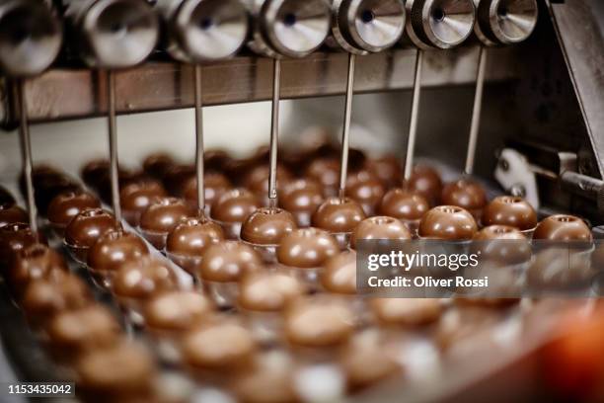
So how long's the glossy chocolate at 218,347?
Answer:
2.6 cm.
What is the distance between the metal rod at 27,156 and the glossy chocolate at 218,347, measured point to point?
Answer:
12.4 cm.
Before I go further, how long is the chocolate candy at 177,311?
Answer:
2.6 cm.
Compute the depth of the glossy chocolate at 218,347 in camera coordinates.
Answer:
38.6 cm.
